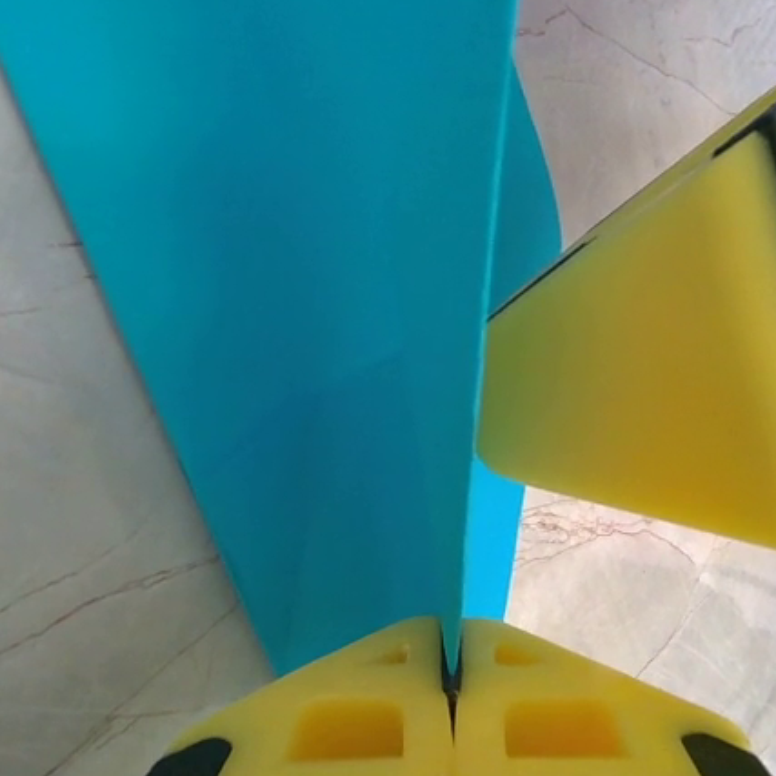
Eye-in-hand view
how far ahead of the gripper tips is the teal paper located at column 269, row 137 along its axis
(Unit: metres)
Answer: 0.032
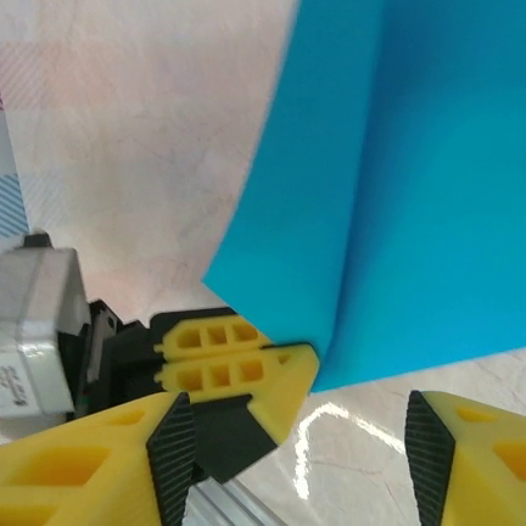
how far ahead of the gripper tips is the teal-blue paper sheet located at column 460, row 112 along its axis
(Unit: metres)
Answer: 0.084
